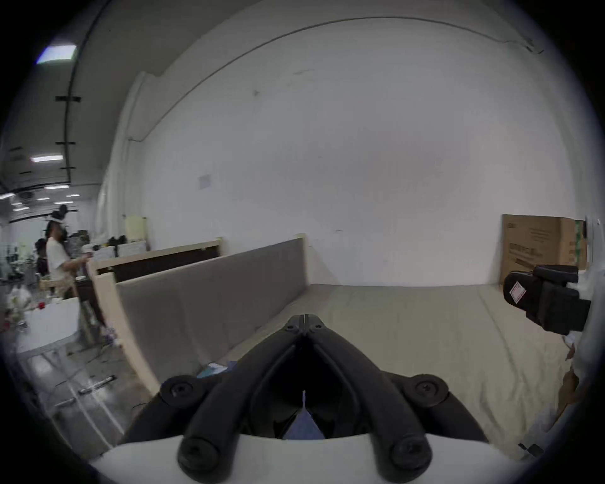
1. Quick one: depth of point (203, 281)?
~51.2 cm
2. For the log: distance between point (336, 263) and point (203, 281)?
~93.3 cm
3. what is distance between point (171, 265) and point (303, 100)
~168.3 cm
